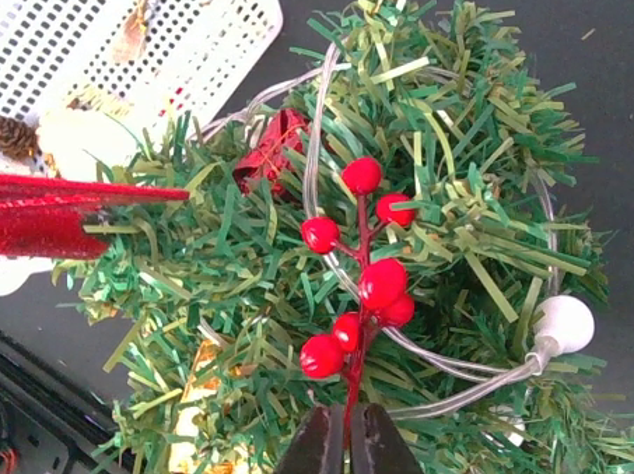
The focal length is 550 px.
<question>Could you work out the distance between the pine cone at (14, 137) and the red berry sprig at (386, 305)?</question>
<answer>540mm.</answer>
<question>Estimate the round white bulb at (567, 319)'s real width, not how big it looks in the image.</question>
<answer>16mm.</answer>
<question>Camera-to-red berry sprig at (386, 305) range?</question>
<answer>115mm.</answer>
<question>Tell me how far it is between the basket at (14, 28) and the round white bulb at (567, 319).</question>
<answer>565mm.</answer>
